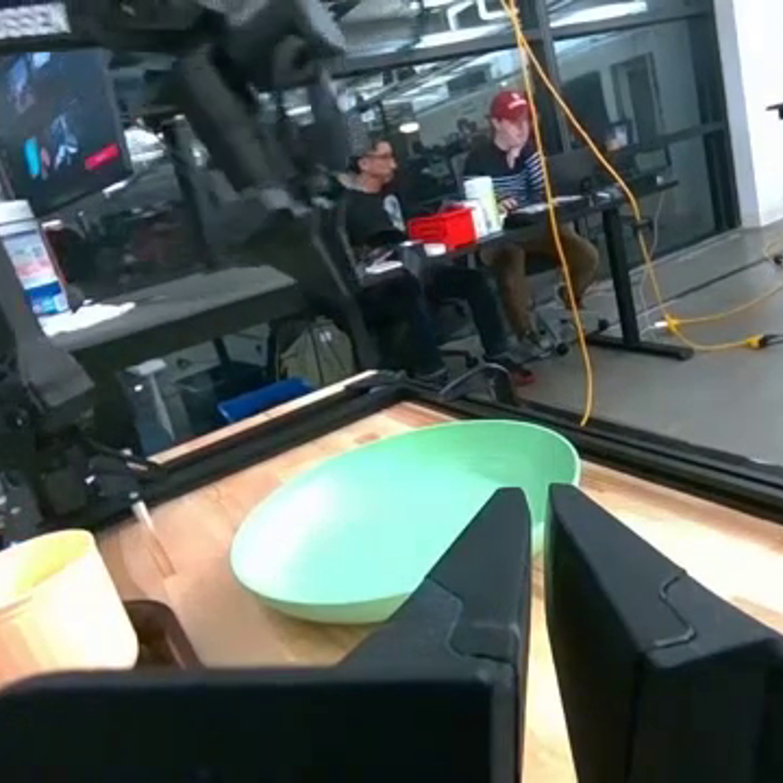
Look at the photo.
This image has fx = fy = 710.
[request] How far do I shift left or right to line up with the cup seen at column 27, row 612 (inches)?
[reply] Best guess: 9.7 in to the left.
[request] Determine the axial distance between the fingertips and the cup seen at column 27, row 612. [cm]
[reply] 21.4 cm in the pointing direction.
